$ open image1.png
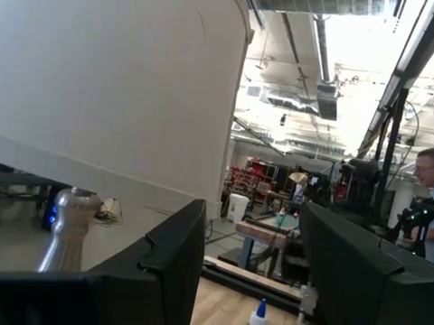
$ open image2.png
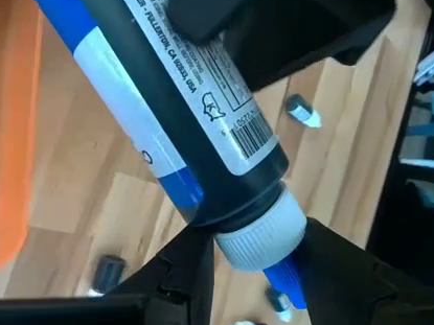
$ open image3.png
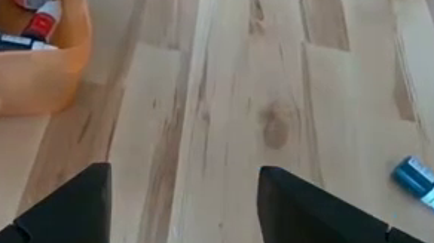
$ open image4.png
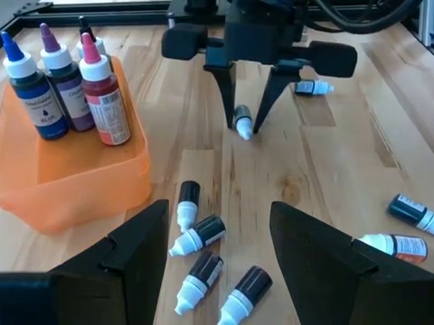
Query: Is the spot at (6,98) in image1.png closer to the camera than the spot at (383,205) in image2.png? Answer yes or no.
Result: yes
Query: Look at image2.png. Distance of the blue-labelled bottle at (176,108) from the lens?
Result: approx. 0.08 meters
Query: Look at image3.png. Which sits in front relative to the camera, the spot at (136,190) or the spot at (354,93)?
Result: the spot at (136,190)
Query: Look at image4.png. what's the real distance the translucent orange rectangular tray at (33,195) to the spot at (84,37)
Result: approx. 0.15 meters
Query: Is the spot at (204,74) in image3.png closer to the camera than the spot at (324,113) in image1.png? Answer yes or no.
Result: yes
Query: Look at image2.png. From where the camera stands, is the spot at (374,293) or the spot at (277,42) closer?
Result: the spot at (374,293)
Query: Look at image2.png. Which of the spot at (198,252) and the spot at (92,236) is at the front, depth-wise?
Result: the spot at (198,252)
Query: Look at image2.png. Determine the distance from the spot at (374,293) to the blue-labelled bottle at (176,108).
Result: approx. 0.06 meters
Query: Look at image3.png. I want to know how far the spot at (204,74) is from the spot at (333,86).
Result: approx. 0.11 meters
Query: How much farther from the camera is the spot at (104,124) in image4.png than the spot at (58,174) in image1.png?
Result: 0.12 meters
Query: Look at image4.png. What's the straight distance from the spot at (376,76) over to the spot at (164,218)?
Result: approx. 0.45 meters
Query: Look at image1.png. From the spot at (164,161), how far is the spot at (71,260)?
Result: approx. 0.15 meters
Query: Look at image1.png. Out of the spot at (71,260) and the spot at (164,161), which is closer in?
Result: the spot at (164,161)
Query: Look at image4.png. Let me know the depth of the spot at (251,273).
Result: approx. 0.22 meters
